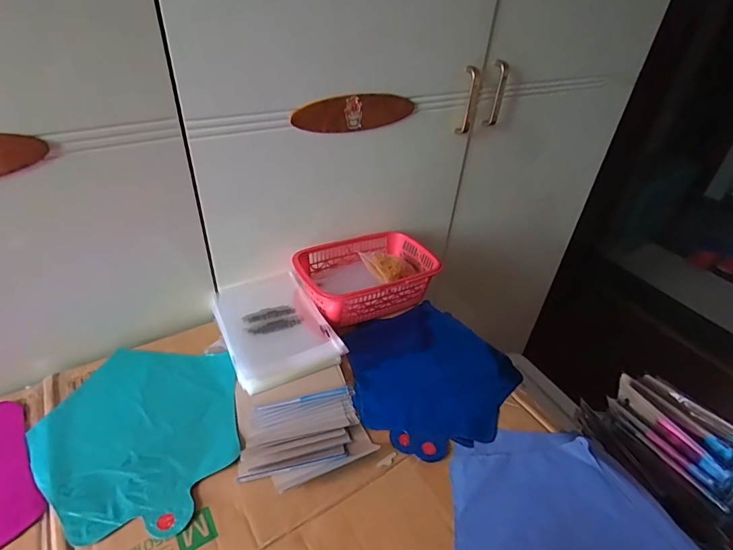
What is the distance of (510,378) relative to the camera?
0.591m

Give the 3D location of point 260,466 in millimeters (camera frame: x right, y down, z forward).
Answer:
(-112, 202, 440)

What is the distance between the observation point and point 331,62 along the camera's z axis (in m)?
0.653

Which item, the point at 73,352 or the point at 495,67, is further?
the point at 495,67

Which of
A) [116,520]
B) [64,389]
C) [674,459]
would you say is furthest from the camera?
[674,459]

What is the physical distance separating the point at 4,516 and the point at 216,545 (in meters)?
0.210

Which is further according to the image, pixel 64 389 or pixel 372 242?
pixel 372 242

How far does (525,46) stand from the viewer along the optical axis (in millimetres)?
1154

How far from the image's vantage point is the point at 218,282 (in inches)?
25.38

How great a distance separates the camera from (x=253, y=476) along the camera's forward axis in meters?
0.436

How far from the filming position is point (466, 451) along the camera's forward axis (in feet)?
1.562

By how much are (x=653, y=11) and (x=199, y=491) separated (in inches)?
45.86

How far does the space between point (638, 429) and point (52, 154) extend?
82.7cm

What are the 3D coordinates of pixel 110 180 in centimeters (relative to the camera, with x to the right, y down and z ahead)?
(-40.6, -14.9, 65.9)

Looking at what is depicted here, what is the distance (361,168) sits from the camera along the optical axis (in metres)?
0.728

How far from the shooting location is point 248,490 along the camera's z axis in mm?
429

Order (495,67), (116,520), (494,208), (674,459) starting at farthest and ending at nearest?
(494,208)
(495,67)
(674,459)
(116,520)

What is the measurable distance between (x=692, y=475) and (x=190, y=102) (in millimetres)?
946

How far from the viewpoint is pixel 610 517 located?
17.37 inches

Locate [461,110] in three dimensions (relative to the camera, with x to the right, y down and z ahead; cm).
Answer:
(15.7, -27.1, 68.5)

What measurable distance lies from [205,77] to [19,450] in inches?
23.24

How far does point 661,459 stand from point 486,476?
32.1 centimetres
